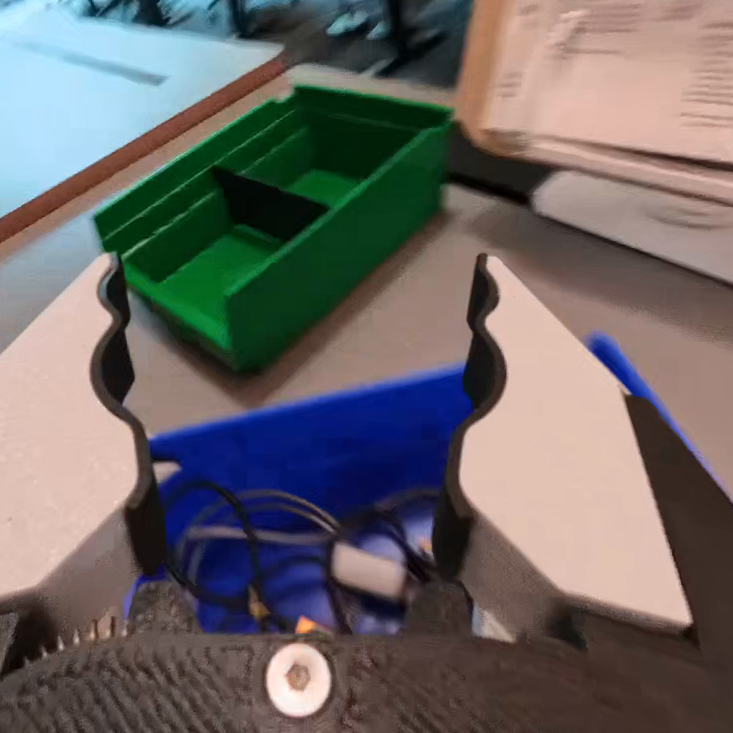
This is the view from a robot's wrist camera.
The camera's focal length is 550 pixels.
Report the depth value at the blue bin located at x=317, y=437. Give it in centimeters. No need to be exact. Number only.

31

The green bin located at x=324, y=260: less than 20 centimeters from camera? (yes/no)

no

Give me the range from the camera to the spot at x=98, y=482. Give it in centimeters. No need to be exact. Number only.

7

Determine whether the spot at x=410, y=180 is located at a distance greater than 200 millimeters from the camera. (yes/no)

yes

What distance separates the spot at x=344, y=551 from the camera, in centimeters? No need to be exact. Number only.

33

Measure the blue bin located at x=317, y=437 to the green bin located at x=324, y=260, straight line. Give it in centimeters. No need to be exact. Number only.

17

